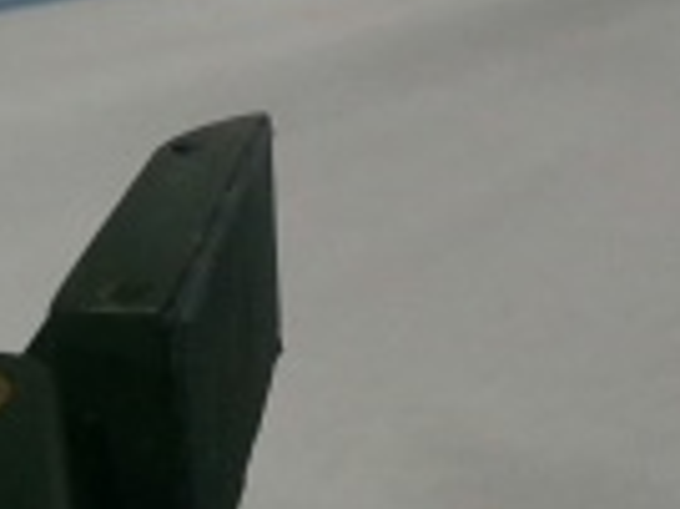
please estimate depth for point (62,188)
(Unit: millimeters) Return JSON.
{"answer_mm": 229}

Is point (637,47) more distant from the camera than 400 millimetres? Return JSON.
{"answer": false}

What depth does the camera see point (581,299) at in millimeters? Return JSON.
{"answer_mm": 187}

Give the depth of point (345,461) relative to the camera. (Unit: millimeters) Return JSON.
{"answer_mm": 190}

